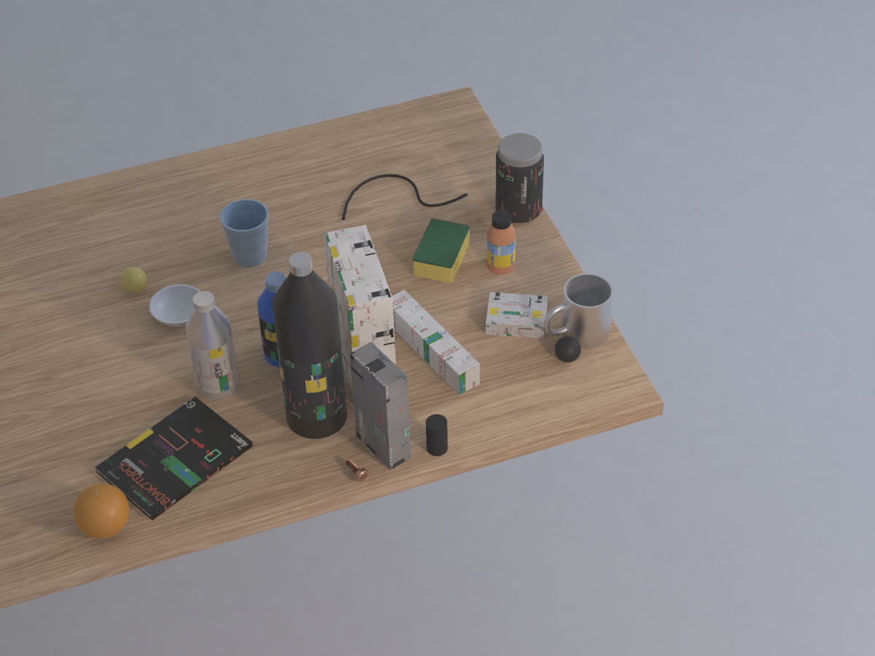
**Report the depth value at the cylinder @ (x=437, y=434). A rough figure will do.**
~8 feet

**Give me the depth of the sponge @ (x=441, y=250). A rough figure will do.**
~9 feet

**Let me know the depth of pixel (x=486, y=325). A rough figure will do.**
~8 feet

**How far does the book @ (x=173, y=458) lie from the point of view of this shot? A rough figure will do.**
~8 feet

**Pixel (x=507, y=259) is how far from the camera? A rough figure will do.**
~9 feet

